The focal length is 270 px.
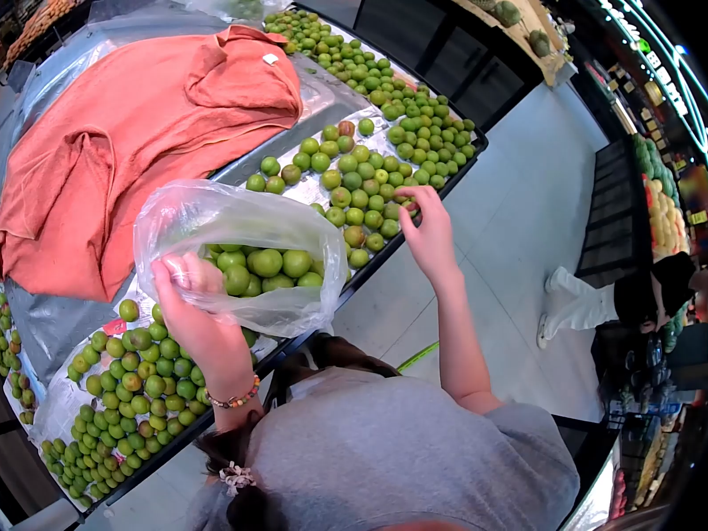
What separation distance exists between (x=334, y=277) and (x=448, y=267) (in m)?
0.155

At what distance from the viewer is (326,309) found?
276 millimetres

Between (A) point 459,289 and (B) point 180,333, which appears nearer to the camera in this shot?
(B) point 180,333

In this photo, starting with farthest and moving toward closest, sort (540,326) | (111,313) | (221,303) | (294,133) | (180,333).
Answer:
(540,326)
(294,133)
(111,313)
(221,303)
(180,333)

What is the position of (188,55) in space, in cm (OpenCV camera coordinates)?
(-27.8, -37.4, 30.4)

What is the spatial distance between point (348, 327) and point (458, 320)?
116.9cm

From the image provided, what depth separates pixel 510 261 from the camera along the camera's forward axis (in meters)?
1.892

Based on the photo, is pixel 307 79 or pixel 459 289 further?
pixel 307 79

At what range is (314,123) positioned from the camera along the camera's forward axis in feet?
1.630

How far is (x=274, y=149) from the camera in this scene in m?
0.463

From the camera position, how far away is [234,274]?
0.298 meters

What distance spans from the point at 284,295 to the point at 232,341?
8.4cm

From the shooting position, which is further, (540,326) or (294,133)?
(540,326)

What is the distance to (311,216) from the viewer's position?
0.843 ft

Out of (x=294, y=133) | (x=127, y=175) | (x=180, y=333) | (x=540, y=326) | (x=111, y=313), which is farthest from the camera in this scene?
(x=540, y=326)

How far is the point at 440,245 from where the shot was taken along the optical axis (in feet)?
1.100

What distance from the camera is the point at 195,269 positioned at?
0.205 m

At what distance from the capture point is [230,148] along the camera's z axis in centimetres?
40.1

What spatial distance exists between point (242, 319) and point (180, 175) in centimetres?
29.9

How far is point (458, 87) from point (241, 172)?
6.712 ft

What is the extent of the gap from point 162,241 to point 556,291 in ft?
8.235

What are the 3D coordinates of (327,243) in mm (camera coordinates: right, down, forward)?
(-27, -22, 282)

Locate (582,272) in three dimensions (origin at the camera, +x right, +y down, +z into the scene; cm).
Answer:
(205.7, 6.0, 179.9)
